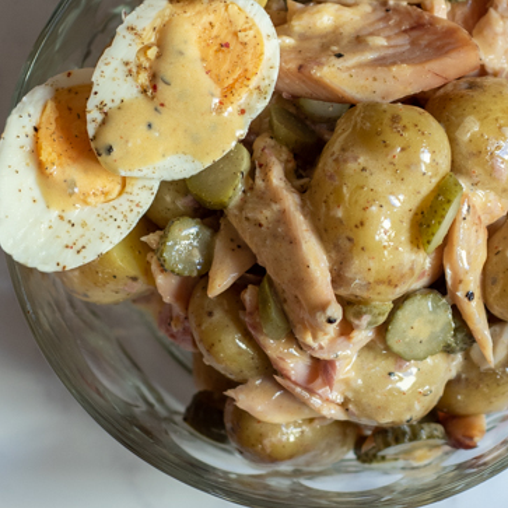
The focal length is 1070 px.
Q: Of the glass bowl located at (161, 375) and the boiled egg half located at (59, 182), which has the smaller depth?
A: boiled egg half
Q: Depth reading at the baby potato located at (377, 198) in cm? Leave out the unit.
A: 25.0
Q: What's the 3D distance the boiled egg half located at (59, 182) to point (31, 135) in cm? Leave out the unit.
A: 1.4
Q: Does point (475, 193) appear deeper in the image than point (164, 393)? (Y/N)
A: N
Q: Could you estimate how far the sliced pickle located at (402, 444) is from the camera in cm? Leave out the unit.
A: 29.0
